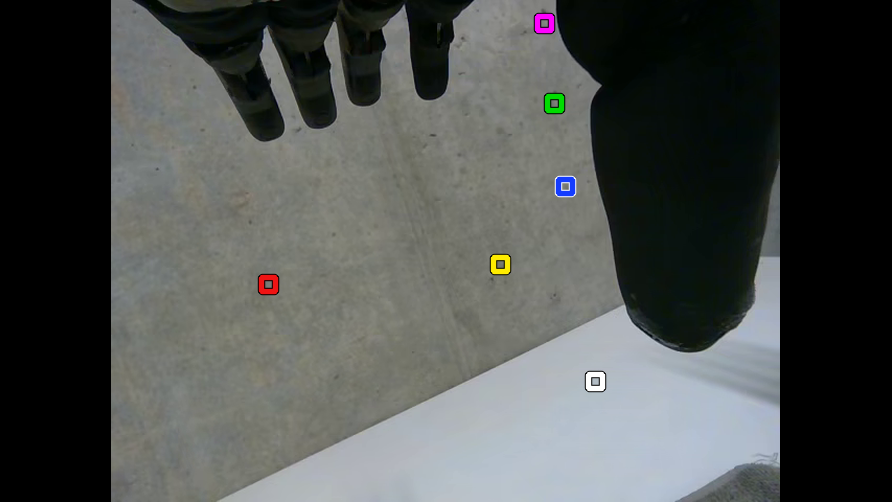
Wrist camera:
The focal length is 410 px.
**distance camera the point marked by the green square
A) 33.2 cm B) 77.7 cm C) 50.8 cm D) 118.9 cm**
B

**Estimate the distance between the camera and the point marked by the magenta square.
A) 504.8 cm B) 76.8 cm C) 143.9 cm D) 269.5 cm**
B

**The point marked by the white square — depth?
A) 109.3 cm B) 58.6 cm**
B

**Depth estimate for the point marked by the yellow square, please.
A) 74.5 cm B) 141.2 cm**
A

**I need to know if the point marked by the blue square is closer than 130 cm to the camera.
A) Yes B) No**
A

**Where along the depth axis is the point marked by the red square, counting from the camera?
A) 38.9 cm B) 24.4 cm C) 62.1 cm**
C

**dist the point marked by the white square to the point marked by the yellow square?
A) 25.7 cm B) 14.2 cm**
A

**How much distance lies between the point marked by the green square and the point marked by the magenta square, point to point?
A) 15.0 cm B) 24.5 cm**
A

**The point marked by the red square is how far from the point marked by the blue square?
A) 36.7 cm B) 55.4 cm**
B

